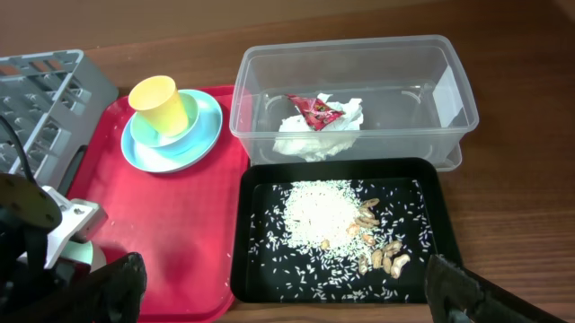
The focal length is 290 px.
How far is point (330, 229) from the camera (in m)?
0.402
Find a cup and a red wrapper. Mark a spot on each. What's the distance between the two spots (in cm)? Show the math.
Cup: at (154, 100), depth ~ 45.9 cm
Red wrapper: at (318, 113), depth ~ 45.3 cm
Gap across the image ~ 25.9 cm
Depth gap = 45.9 - 45.3 = 0.6 cm
Distance = sqrt(gap across the image**2 + depth gap**2) = sqrt(25.9**2 + 0.6**2) = 25.9 cm
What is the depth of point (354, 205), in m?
0.416
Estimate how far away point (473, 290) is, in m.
0.071
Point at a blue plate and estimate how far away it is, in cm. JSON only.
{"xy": [142, 157], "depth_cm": 49.9}
